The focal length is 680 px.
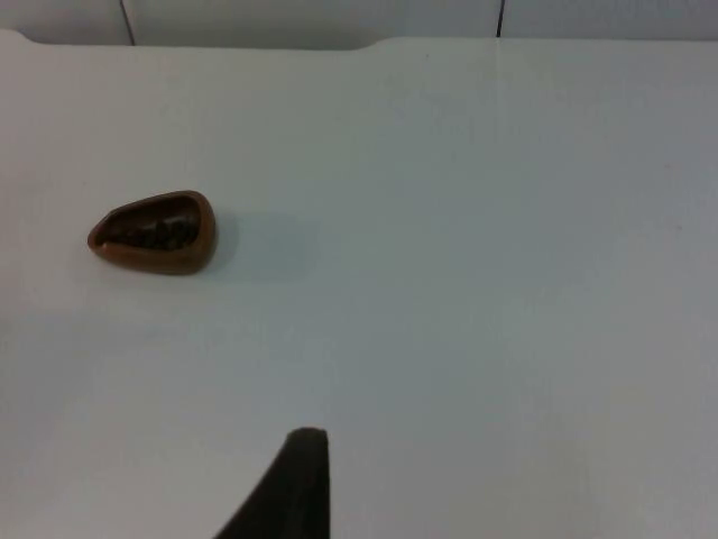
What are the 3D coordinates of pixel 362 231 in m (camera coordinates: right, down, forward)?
(0.004, -0.045, 0.539)

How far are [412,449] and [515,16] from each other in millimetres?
486

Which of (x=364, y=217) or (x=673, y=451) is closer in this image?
(x=673, y=451)

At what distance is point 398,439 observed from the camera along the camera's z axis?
421 mm

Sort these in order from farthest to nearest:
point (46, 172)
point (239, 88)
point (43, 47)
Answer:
point (43, 47) > point (239, 88) > point (46, 172)

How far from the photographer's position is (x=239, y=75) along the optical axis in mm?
683

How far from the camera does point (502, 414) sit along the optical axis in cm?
43.0

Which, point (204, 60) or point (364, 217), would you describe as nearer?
point (364, 217)

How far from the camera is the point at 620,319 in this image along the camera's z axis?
1.560 ft

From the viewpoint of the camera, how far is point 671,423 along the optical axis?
1.386 ft

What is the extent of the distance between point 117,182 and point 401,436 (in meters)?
0.336

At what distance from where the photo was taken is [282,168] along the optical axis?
591mm

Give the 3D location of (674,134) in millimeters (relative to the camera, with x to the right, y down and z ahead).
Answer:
(277, -136, 604)

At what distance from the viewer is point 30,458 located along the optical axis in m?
0.422

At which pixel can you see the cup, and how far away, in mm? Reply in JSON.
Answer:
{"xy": [153, 233], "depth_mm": 515}

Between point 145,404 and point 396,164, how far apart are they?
0.290m

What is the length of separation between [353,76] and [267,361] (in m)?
0.341

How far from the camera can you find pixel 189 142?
618 millimetres
